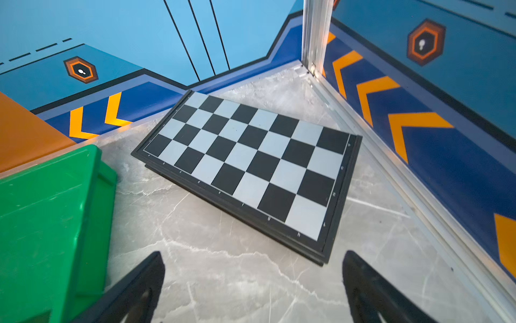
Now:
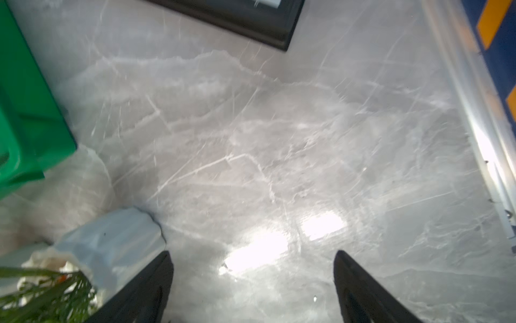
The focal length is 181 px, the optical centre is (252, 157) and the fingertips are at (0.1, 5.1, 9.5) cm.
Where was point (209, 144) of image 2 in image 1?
out of view
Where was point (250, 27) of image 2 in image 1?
[291, 242]
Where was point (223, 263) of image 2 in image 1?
out of view
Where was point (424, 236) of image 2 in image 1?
out of view
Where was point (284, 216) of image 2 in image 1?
out of view
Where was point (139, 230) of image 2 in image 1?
out of view
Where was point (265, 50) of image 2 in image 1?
[302, 260]
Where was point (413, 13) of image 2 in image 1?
[433, 253]
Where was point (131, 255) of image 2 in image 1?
out of view
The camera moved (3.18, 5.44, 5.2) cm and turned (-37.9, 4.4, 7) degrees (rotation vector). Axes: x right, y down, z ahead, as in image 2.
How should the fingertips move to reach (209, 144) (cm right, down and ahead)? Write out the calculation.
In image 1: out of view, so can't triangulate
Depth ~ 20.4 cm
Right of the camera = (x - centre x) * depth / focal length = (209 - 252) * 20.4 / 181 = -4.8 cm
Down from the camera = (y - centre y) * depth / focal length = (144 - 157) * 20.4 / 181 = -1.5 cm
Offset = (right, down, depth) - fingertips = (-4.8, -1.5, 20.4) - (0.1, 5.1, 9.5) = (-4.9, -6.6, 10.9) cm
Between the fingers? no
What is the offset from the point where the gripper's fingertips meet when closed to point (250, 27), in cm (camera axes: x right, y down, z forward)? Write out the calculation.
In image 1: (291, 242)
Lens distortion: small, but non-square pixels can throw off triangulation
Depth ~ 17.5 cm
Right of the camera ~ -0.1 cm
Down from the camera ~ -11.8 cm
Offset = (right, down, depth) - fingertips = (-0.1, -11.8, 17.5) - (0.1, 5.1, 9.5) = (-0.2, -16.9, 8.0) cm
Between the fingers? no
